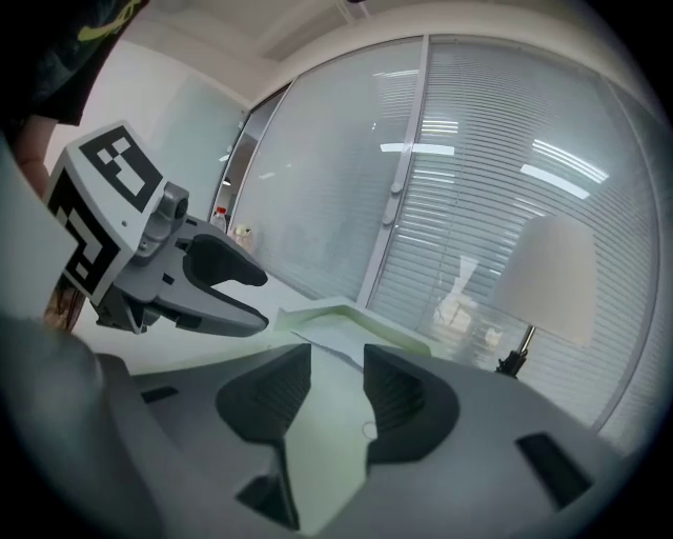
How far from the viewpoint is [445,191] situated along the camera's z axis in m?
0.344

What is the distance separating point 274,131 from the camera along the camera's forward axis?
2.582ft

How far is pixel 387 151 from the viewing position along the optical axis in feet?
1.409

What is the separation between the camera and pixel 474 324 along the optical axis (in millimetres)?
300

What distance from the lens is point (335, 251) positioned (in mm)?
517

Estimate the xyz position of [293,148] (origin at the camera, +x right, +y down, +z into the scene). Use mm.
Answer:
(-216, -598, 668)

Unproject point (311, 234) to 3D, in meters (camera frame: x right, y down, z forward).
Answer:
(-0.094, -0.127, 0.574)

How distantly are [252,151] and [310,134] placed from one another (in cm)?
107.6

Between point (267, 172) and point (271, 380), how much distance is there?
991 millimetres

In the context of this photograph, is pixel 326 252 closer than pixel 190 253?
No

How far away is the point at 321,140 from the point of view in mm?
579

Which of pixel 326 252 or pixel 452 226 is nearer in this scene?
pixel 452 226

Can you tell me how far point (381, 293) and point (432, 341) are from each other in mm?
189

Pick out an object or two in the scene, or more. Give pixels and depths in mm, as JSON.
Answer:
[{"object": "sheet", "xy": [330, 340], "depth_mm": 296}]

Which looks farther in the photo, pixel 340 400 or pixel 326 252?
pixel 326 252

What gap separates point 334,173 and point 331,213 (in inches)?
6.28

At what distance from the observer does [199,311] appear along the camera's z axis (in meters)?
0.084

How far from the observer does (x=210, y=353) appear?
0.177 m
